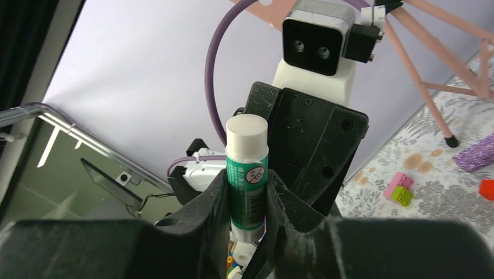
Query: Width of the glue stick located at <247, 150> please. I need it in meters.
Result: Best guess: 0.018 m.
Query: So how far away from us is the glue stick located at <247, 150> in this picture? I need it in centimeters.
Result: Maybe 10.5 cm.
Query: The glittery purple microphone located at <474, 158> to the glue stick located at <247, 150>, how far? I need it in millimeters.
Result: I'd say 511 mm.
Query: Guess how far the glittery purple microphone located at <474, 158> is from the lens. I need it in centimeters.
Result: 43.2 cm, roughly.
